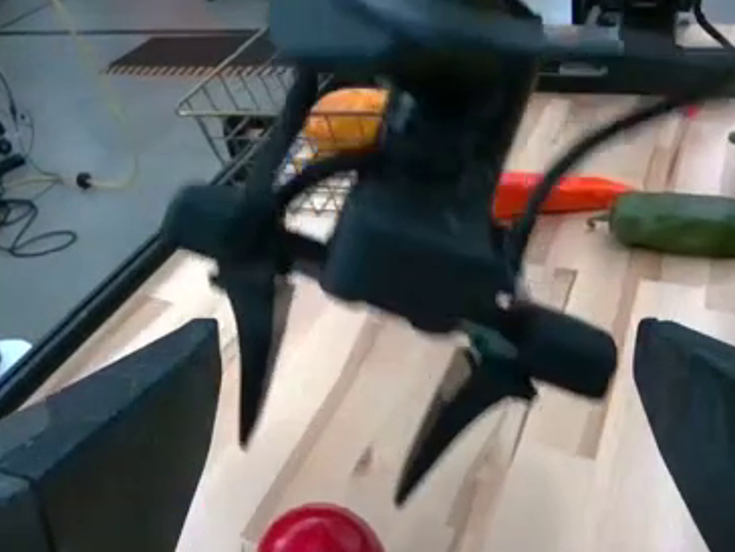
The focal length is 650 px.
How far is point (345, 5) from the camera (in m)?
0.191
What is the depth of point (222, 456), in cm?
41.8
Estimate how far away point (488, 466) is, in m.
0.375
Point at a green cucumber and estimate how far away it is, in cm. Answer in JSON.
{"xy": [681, 224], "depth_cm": 47.0}
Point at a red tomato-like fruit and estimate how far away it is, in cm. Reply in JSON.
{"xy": [319, 544], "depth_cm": 29.1}
